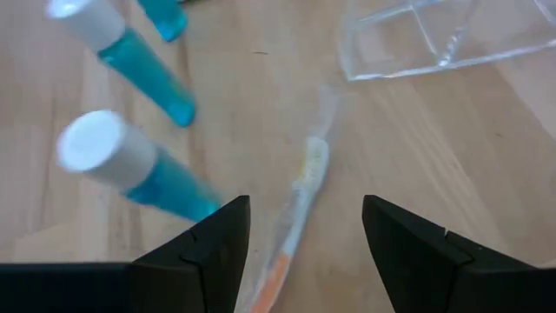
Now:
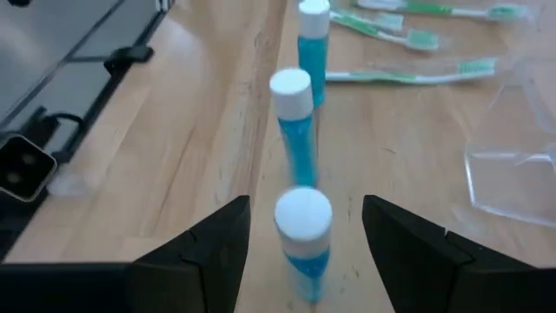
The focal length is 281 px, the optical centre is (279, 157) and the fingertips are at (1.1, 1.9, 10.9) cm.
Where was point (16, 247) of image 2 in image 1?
out of view
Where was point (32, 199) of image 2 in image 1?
out of view
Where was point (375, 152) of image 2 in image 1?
[248, 59]
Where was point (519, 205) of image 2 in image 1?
[389, 62]
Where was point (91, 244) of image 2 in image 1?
out of view
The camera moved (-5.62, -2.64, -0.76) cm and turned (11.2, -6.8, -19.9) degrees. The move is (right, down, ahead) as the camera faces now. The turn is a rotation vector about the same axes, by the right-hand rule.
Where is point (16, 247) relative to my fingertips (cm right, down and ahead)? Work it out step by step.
Same point in image 1: out of view, so can't triangulate
Depth by eye ≈ 21.1 cm
Right of the camera ≈ -20.0 cm
Down from the camera ≈ 6.8 cm
Offset = (right, down, depth) - fingertips = (-20.0, 6.8, 21.1) - (1.1, 1.9, 10.9) = (-21.1, 4.9, 10.2) cm
Is that point where the fingertips would close? no
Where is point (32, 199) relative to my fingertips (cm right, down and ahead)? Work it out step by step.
Same point in image 1: out of view, so can't triangulate
Depth by eye ≈ 22.3 cm
Right of the camera ≈ -19.9 cm
Down from the camera ≈ 3.4 cm
Offset = (right, down, depth) - fingertips = (-19.9, 3.4, 22.3) - (1.1, 1.9, 10.9) = (-21.0, 1.5, 11.4) cm
Is that point where the fingertips would close? no
